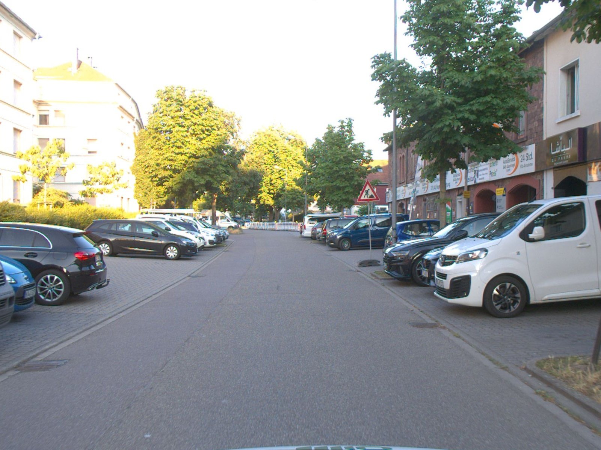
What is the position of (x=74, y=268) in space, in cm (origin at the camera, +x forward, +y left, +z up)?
(1130, 418, -76)

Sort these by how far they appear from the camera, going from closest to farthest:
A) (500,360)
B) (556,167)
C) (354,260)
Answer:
(500,360), (556,167), (354,260)

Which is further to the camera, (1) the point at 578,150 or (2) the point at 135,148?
(2) the point at 135,148

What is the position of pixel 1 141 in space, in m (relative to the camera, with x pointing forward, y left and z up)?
(37.95, 18.52, 4.92)

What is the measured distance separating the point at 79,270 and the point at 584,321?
868 centimetres

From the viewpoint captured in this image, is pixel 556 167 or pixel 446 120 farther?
pixel 556 167

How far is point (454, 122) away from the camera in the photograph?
50.8 ft

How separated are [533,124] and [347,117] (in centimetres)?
2062

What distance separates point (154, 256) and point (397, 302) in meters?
15.6

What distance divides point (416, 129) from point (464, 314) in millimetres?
9477

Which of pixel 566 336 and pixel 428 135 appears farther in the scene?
pixel 428 135

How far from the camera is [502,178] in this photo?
26.6 meters

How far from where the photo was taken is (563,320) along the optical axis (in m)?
9.03

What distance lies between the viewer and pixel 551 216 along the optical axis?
37.6 feet

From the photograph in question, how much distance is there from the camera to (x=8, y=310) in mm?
7325

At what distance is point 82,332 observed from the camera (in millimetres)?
8902

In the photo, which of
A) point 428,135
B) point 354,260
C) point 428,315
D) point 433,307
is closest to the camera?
point 428,315

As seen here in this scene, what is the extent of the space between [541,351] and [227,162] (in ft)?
106

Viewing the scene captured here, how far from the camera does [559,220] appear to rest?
453 inches

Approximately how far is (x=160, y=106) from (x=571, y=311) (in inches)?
1215

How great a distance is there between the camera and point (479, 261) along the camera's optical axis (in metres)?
9.91

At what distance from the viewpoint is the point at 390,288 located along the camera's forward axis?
48.1ft

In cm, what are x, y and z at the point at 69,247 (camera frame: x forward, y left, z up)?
(1145, 433, -40)
